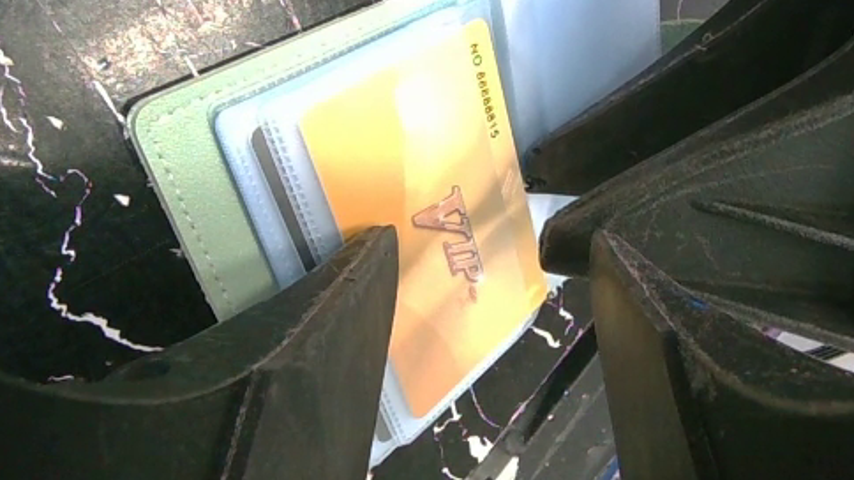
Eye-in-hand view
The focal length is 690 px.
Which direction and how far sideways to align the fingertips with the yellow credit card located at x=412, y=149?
left: 0.017 m

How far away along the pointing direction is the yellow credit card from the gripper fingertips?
0.019 m

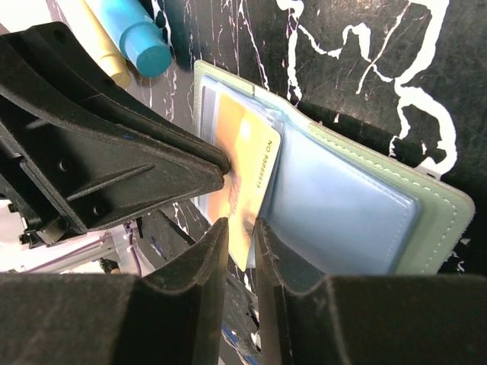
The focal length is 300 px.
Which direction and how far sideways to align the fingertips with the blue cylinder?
left: 0.076 m

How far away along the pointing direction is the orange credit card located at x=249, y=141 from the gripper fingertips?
0.029 m

